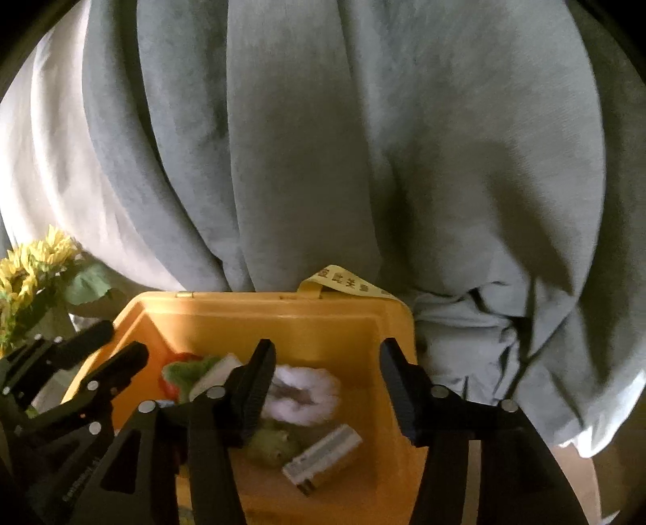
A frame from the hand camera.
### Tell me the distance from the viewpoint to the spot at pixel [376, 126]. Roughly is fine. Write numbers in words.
Twenty-one centimetres

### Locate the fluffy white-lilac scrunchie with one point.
[301, 394]

